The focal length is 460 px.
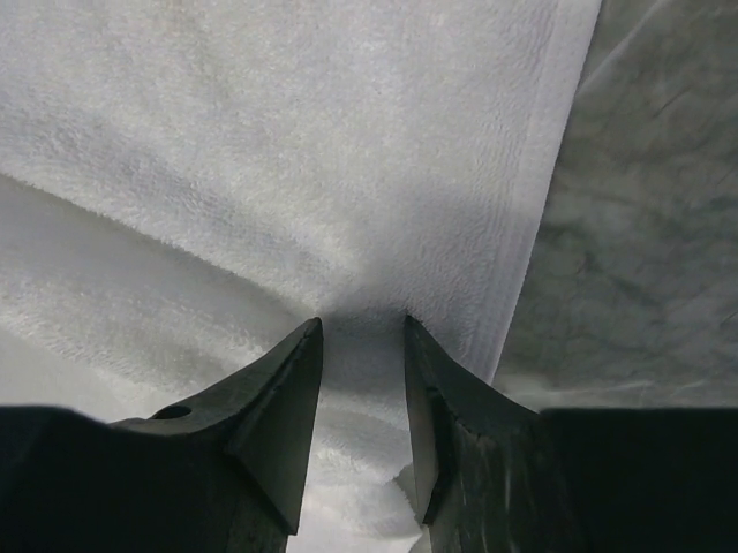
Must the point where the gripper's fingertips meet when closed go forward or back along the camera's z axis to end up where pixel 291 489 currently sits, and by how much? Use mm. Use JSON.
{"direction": "back", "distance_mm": 46}

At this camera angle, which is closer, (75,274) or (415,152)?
(415,152)

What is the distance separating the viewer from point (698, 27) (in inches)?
3.67

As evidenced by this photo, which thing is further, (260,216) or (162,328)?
(162,328)

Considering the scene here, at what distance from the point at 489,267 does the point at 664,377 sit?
6.7 cm

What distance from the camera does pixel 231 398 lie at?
0.273 ft

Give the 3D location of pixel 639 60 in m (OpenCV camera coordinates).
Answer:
(0.057, -0.047, 0.098)

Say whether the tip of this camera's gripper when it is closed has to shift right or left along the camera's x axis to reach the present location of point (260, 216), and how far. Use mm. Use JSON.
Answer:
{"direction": "left", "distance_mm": 31}

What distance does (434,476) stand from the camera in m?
0.077

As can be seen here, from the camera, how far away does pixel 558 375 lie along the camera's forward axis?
148 millimetres

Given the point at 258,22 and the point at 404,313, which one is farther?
the point at 404,313

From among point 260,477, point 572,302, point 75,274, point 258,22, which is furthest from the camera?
point 75,274

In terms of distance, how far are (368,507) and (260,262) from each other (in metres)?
0.121

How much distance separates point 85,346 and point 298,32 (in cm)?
13.8

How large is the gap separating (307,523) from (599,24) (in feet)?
0.745

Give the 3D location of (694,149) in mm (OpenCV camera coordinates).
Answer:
(74, -29, 105)

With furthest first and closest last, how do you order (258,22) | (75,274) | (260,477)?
(75,274)
(258,22)
(260,477)

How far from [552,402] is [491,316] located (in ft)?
0.139

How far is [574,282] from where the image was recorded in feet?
0.425

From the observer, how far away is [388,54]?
109 millimetres

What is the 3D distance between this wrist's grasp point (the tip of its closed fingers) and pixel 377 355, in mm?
12

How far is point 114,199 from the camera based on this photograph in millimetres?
145

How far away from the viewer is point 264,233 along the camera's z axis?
140 millimetres

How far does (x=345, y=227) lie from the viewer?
13.4 centimetres

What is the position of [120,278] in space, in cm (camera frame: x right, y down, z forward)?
(-9.0, 0.1, 15.6)

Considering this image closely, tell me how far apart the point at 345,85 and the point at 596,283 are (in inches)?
3.47

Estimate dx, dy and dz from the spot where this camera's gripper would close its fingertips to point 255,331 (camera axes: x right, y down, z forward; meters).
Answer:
(-0.038, 0.002, 0.009)
